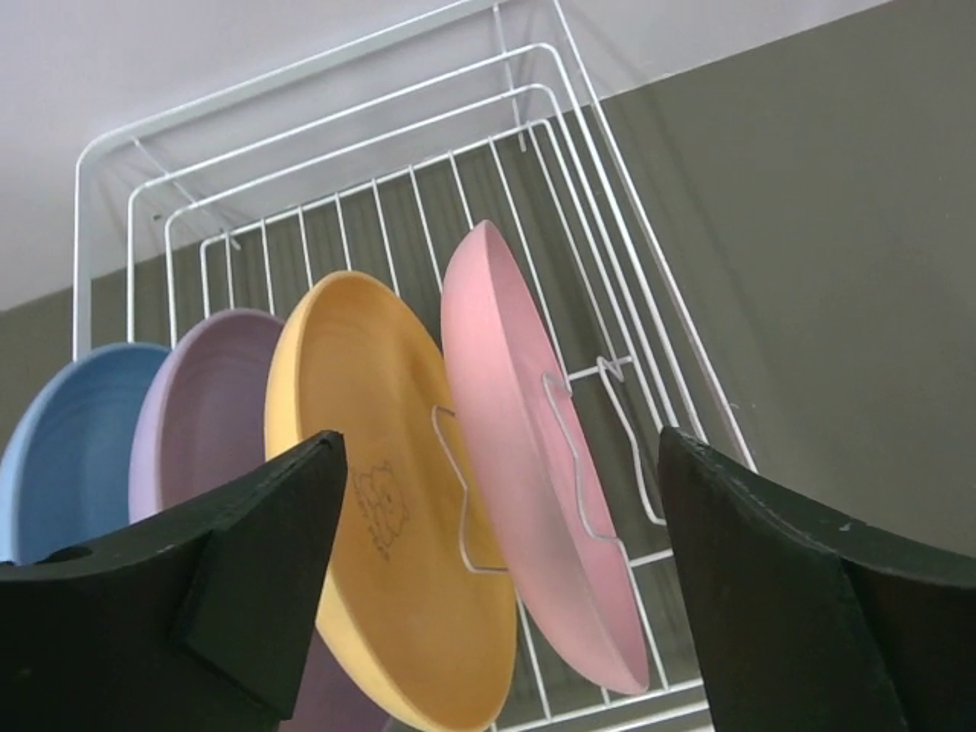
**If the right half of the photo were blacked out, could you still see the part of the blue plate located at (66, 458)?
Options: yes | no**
yes

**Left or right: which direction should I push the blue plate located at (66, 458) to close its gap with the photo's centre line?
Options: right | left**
right

